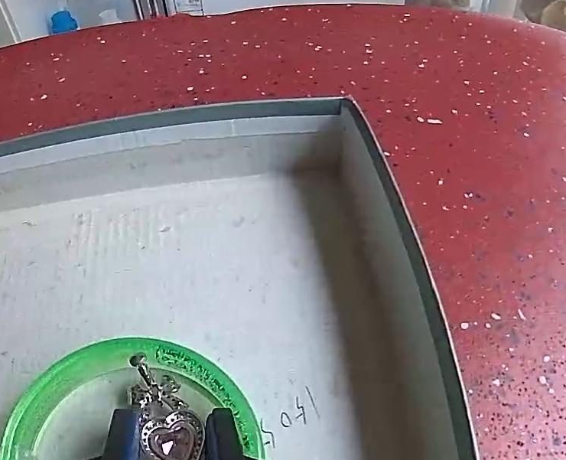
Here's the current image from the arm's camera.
Of the point at (x=492, y=100) and the point at (x=476, y=315), the more remote from the camera is the point at (x=492, y=100).
The direct distance between the point at (x=545, y=389) and the point at (x=475, y=339) works out to 1.3 in.
The camera depth at the point at (x=545, y=389) is 5.6 in.
The point at (x=508, y=11) is at a depth of 37.0 in.
The z-distance from the camera to the point at (x=475, y=339) is 6.0 in.
Along the camera's viewing axis, the point at (x=555, y=345) is 6.0 in out.
Relative to the camera, the point at (x=19, y=413) sits at a depth of 4.5 in.
